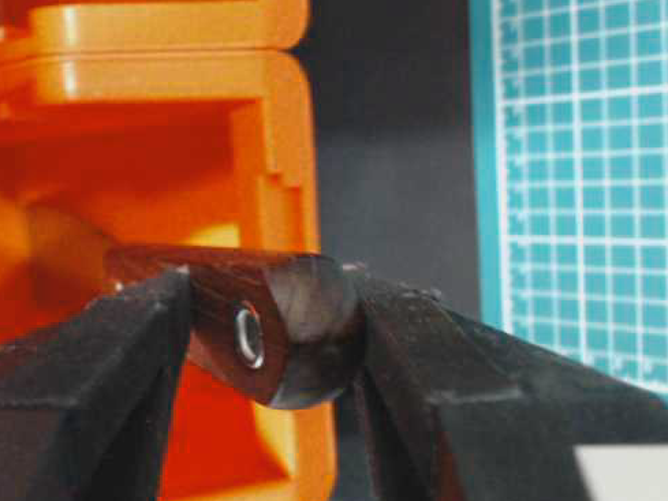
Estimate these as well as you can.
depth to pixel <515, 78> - 32.5 centimeters
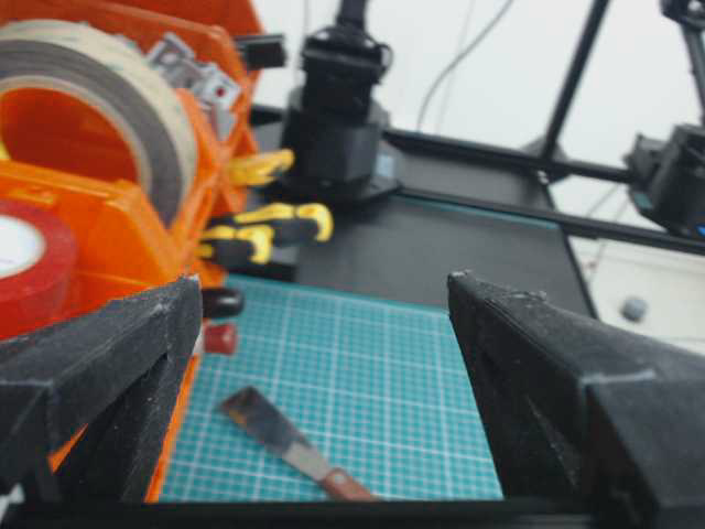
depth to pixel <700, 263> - 268.5 centimeters
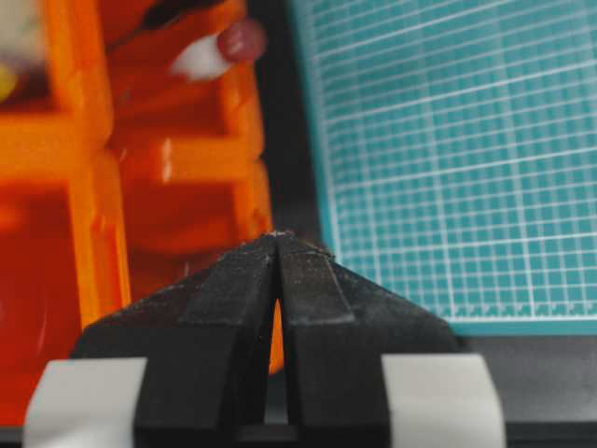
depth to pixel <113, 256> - 22.4 centimeters
